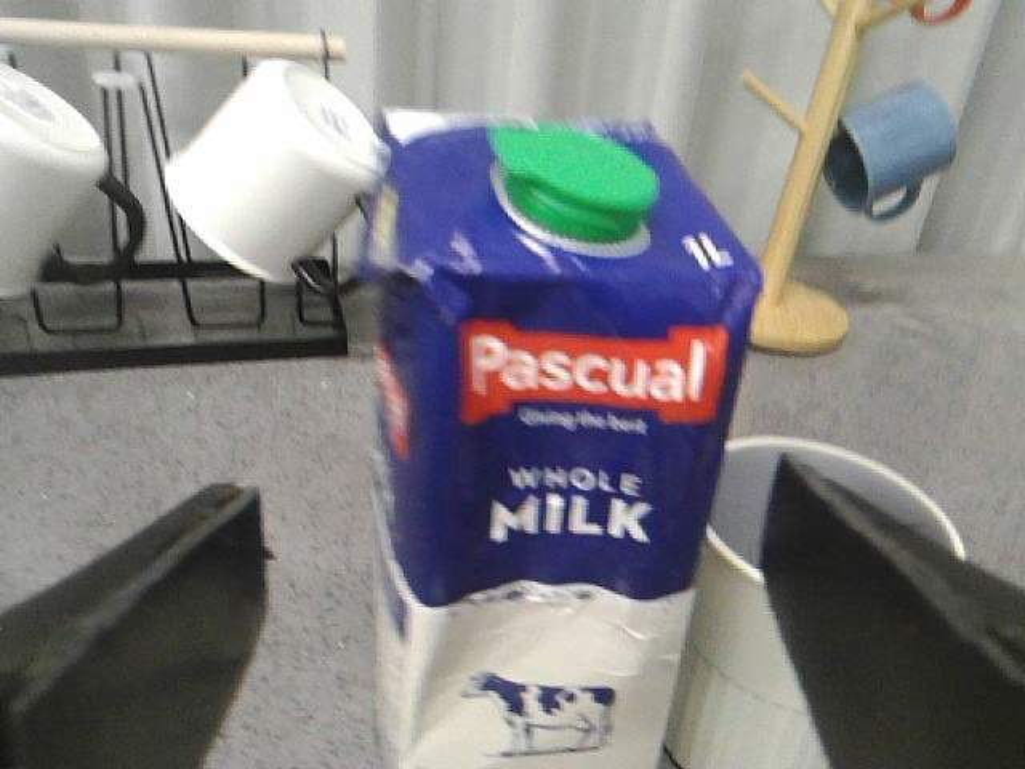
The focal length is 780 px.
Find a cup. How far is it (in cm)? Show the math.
Position in the image: (894, 140)
Edges: (850, 109), (922, 180)
Apparent size = sqrt((922 - 850)^2 + (180 - 109)^2) = 101 px
Physical size: about 7.0 cm
Depth = focal length * physical size / apparent size = 780 * 7.0 / 101 = 54.1 cm
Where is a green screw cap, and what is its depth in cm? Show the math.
Position in the image: (574, 183)
Edges: (501, 163), (652, 206)
Apparent size = sqrt((652 - 501)^2 + (206 - 163)^2) = 157 px
Physical size: about 3.2 cm
Depth = focal length * physical size / apparent size = 780 * 3.2 / 157 = 15.9 cm
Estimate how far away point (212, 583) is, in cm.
8.3
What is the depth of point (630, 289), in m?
0.152
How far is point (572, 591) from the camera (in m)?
0.185
